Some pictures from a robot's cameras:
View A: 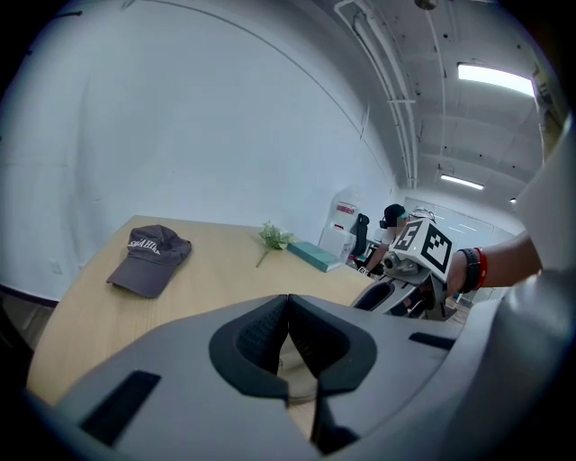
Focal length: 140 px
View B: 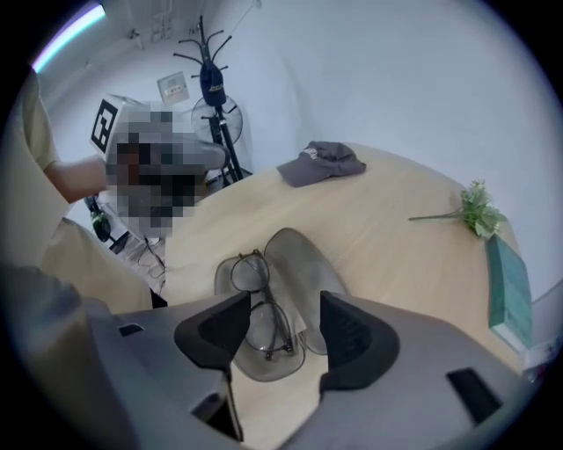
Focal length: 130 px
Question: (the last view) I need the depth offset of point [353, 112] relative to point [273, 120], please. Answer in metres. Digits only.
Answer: -0.63

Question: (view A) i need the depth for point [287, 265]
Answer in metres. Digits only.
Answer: 0.56

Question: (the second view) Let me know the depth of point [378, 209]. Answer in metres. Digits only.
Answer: 0.28

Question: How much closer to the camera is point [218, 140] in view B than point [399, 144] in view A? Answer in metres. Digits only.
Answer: 1.95

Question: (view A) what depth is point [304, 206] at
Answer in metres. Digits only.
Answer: 1.37

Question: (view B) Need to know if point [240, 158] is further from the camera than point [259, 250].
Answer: Yes

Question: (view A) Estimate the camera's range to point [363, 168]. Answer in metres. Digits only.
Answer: 1.97

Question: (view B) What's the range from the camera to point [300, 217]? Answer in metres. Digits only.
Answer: 0.30

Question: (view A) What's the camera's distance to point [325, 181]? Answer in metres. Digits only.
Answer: 1.46

